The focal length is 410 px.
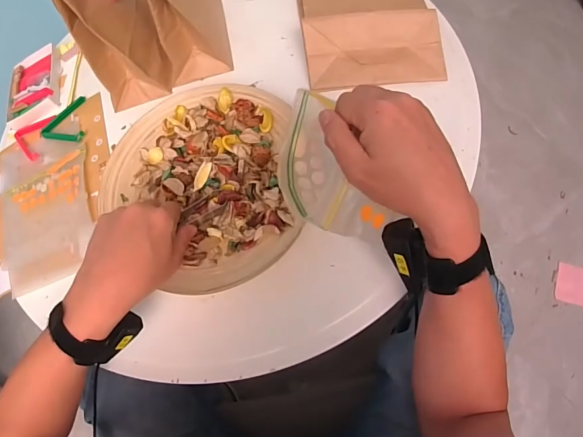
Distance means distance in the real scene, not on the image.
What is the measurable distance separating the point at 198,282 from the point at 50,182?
1.133ft

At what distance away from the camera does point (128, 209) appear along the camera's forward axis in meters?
0.377

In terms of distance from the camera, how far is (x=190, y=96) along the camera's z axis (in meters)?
0.563

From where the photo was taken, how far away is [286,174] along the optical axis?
40.6 centimetres

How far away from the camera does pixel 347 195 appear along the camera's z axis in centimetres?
34.4

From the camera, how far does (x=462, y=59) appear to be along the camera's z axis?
556 mm

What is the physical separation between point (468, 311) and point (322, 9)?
1.653ft

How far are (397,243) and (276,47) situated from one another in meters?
0.421

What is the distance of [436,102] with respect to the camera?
52.6 cm

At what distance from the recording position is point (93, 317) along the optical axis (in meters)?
0.338

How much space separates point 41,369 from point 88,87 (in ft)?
1.882

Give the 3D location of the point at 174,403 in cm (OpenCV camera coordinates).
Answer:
(-15.1, 26.5, 51.4)

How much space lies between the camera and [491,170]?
43.07 inches

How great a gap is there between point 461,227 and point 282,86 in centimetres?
38.2

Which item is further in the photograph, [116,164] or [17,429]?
[116,164]

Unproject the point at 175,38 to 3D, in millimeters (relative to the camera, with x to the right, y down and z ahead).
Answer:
(-166, -274, 553)

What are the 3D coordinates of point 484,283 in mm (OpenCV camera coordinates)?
(170, 56, 320)

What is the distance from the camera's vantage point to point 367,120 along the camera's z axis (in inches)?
11.85

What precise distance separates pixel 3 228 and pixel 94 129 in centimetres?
24.3
